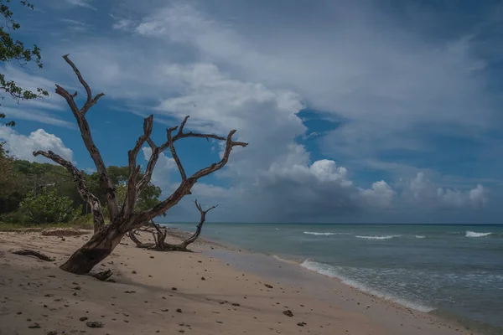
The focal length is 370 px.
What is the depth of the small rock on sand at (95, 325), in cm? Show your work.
Edge pixels: (86, 324), (103, 324)
Physical size: about 22.5 cm
Apparent size = 103 - 86 = 17 px
Depth = focal length * physical size / apparent size = 370 * 22.5 / 17 = 489.7 cm
